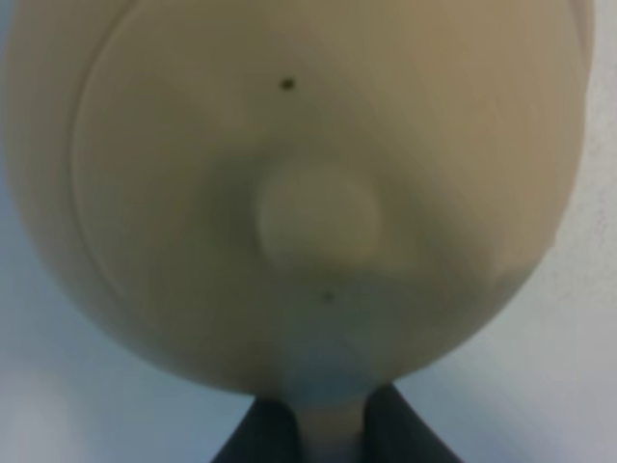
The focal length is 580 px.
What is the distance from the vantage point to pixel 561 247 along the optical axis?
159 millimetres

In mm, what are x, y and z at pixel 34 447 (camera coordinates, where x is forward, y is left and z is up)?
(213, 98, -78)

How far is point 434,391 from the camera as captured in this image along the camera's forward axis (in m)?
0.19

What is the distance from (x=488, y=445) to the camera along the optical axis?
0.20m

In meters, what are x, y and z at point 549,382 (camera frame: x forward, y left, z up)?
(0.182, -0.074, -0.047)

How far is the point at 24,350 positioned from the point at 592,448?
0.19m

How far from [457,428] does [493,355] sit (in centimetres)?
3.1

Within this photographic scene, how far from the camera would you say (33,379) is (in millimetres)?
198

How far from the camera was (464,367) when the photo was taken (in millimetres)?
182

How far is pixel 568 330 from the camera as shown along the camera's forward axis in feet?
0.57

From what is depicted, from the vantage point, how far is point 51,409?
204 mm

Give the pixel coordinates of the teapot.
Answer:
(318, 192)

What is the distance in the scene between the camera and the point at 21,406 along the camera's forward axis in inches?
8.02
